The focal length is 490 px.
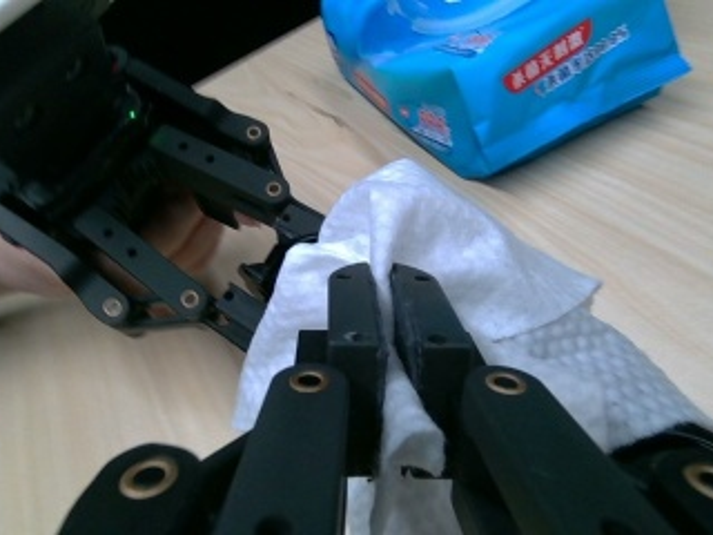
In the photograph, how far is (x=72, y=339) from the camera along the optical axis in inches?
10.33

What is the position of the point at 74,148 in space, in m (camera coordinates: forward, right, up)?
(0.155, -0.094, 0.040)

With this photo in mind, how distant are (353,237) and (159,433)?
140 mm

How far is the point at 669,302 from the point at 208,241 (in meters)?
0.190

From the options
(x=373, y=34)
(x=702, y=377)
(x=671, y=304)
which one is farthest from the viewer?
(x=373, y=34)

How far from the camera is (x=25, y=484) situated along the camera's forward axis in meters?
0.205

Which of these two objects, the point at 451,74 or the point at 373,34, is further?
the point at 373,34

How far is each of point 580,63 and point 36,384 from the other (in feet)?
1.038

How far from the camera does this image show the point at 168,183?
18.7cm

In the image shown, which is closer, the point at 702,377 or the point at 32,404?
the point at 702,377

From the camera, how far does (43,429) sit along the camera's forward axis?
8.80 inches

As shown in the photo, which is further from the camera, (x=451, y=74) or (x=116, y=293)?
(x=451, y=74)

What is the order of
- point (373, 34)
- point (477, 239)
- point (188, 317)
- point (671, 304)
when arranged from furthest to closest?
point (373, 34) > point (671, 304) > point (188, 317) > point (477, 239)

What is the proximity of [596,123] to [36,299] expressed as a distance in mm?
344

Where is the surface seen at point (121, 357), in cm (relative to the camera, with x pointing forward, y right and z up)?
(24.2, -12.1, -4.7)

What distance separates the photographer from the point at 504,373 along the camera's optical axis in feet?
0.234

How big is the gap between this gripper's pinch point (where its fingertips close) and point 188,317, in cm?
6.3

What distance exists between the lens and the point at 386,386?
0.080 m

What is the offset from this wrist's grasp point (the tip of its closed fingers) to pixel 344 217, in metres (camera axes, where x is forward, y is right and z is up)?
(0.019, -0.006, 0.020)

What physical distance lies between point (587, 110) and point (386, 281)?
183mm

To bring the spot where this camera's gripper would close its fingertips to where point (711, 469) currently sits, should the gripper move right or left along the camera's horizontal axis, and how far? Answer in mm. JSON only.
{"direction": "right", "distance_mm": 38}

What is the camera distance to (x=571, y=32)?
22.7 centimetres

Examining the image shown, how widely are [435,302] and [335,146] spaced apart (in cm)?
25.1

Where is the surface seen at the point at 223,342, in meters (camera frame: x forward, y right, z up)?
(0.232, -0.064, -0.036)

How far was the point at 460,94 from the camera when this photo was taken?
22.6 centimetres

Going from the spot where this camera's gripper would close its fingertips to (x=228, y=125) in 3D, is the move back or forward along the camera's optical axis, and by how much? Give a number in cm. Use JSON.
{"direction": "forward", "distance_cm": 5.1}

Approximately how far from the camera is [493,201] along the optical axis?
248mm
